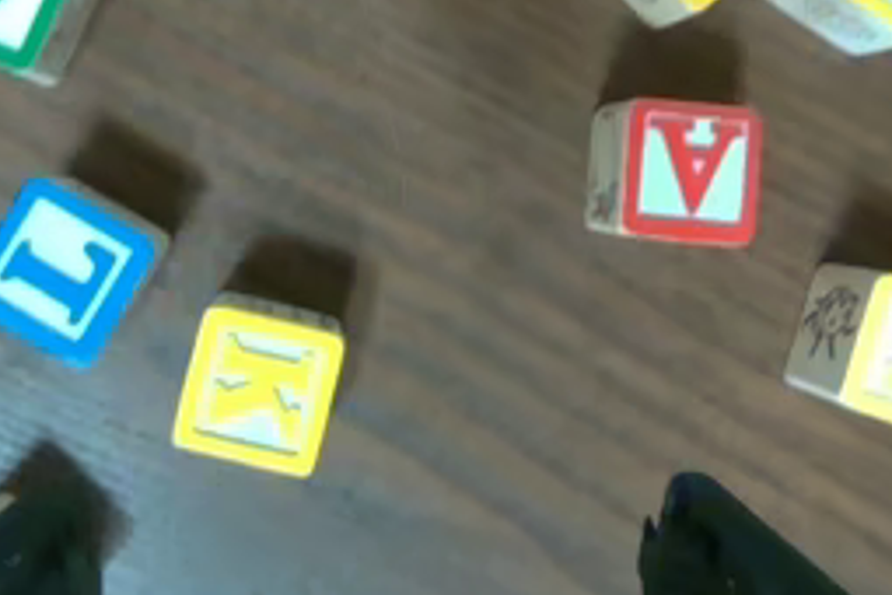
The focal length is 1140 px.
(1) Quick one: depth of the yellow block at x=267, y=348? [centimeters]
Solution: 23.5
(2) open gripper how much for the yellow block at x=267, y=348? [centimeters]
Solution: 3.0
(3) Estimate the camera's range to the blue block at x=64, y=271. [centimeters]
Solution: 23.3
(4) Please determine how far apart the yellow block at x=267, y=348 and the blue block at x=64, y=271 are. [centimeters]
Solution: 4.4
